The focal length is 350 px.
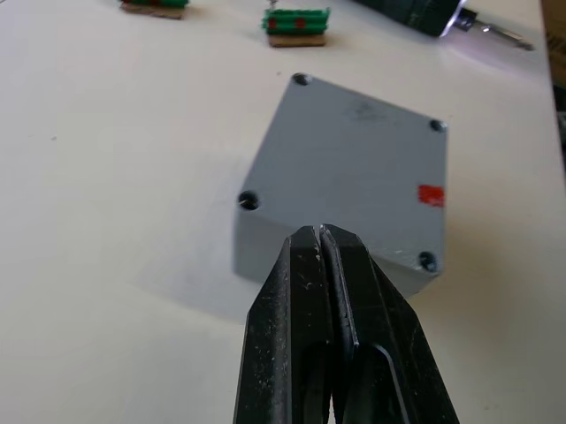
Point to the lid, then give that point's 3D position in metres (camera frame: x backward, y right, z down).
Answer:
(354,167), at (-0.129, 0.026, -0.017)

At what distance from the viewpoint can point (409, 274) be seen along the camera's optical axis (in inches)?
4.45

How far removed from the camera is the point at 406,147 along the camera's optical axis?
0.466 ft

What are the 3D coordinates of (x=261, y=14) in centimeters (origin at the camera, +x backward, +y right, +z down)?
(-25.8, -1.7, -14.8)

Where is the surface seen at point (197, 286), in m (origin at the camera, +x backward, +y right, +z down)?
(-0.149, -0.037, 0.032)

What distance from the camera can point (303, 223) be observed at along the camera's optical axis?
0.110 m

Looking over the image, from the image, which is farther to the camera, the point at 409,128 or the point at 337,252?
the point at 409,128

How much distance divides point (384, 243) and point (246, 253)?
2.04 inches

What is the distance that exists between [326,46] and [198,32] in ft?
0.299

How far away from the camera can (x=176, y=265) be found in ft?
0.499

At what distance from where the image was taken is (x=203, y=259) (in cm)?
15.6

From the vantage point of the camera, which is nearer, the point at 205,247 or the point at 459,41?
the point at 205,247

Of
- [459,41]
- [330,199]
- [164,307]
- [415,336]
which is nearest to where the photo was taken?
[415,336]

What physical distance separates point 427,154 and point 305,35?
153mm

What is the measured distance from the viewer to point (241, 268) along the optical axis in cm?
14.5

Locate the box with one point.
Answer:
(261, 247)

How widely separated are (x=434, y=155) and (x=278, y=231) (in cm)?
7.5

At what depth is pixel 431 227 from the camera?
0.407ft

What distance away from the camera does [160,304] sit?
14.3 cm
